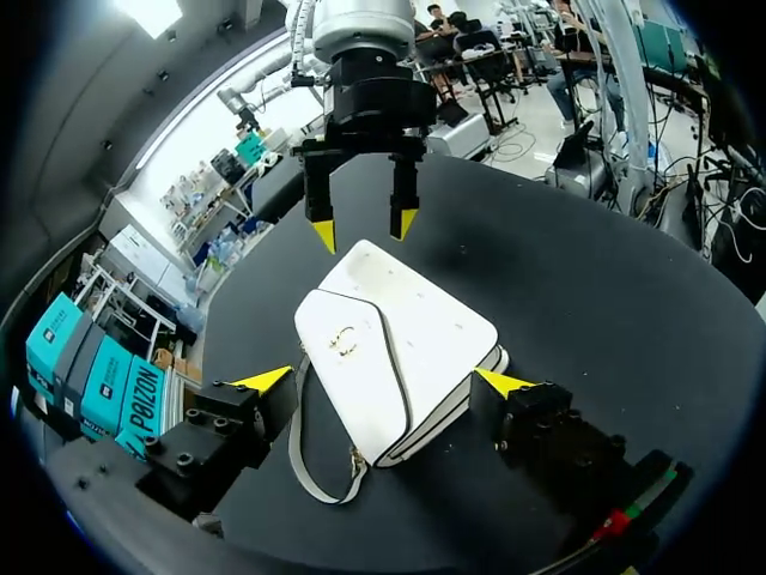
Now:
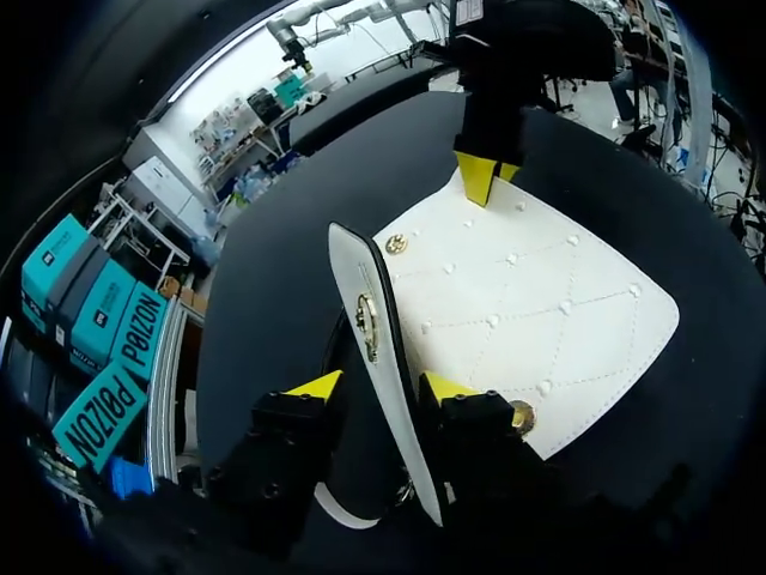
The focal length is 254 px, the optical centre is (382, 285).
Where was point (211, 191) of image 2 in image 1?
[187, 256]
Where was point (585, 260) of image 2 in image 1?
[439, 324]
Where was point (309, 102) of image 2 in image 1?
[267, 163]
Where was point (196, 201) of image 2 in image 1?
[175, 268]
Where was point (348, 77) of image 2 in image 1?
[304, 128]
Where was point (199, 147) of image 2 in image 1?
[170, 213]
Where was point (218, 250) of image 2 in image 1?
[202, 317]
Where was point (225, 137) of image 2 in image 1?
[194, 200]
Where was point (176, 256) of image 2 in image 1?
[162, 325]
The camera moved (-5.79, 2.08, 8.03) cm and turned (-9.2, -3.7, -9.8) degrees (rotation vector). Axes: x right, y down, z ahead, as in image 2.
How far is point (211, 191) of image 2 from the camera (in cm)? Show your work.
Same point in image 1: (187, 256)
Lens distortion: too large to triangulate
Depth by eye: about 361.0 cm
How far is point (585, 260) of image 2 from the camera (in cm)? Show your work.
Same point in image 1: (439, 324)
Lens distortion: too large to triangulate
Depth by eye: about 10.3 cm
